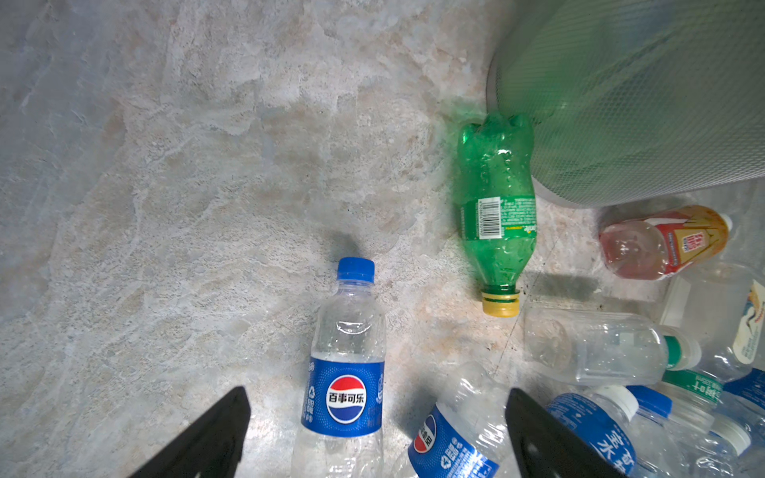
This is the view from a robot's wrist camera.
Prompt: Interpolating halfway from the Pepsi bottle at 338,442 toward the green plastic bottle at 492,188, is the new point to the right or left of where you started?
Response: right

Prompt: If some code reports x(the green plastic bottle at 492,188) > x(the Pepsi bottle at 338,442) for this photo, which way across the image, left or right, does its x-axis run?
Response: right

